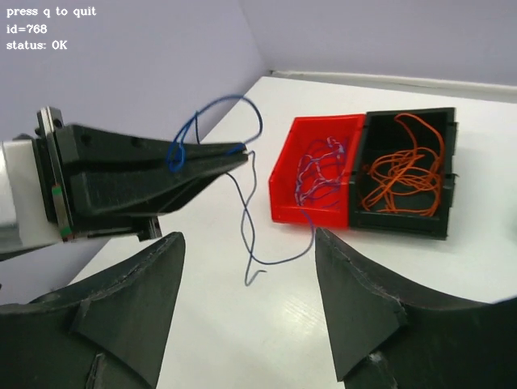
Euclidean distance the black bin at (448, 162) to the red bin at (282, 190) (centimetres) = 23
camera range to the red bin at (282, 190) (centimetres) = 51
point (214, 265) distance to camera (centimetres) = 53
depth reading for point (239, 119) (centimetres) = 76
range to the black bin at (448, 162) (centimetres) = 38
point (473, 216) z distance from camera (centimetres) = 41
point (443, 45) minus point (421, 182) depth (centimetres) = 8
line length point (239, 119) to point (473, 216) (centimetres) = 52
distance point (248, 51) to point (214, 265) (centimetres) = 56
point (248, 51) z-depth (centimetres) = 81
